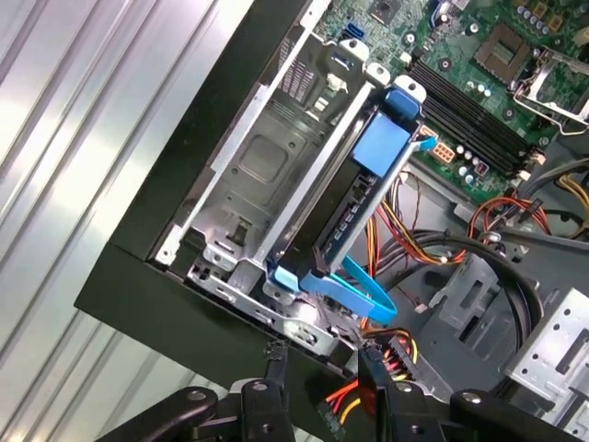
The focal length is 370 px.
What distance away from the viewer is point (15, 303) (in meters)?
0.336

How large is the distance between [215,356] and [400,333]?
0.340 ft

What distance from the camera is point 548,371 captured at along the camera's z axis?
0.206 metres

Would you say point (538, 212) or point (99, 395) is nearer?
point (538, 212)

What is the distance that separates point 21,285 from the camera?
0.335 metres

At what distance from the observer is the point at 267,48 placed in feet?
0.526

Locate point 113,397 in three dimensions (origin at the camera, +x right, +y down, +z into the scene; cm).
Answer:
(-17.9, 17.0, 35.6)

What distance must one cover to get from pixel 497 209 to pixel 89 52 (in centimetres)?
39.9

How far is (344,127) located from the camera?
188 mm

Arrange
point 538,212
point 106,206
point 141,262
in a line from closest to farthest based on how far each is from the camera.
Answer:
point 141,262 → point 538,212 → point 106,206

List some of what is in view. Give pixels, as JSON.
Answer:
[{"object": "blue flat cable", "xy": [368, 291]}]

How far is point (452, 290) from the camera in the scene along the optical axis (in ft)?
1.012

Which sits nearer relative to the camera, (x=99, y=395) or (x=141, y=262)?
(x=141, y=262)

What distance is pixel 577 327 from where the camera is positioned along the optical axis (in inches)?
8.03

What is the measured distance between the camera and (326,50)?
0.186 m

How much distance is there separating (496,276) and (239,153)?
9.82 inches

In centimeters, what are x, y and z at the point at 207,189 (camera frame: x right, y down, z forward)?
(-4.1, -1.7, 17.2)

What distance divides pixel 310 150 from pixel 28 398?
36.1cm
